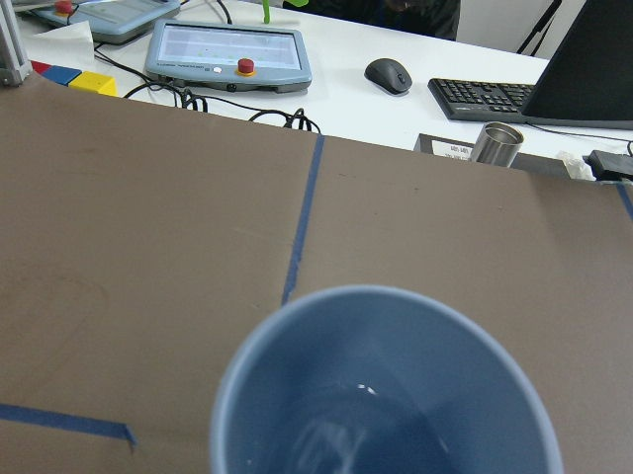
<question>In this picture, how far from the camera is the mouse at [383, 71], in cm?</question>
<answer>91.4 cm</answer>
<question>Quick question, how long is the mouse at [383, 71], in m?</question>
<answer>0.093 m</answer>
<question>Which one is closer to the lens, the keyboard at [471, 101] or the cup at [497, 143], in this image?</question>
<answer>The cup</answer>
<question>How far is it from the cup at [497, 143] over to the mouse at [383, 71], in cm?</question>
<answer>38.6 cm</answer>
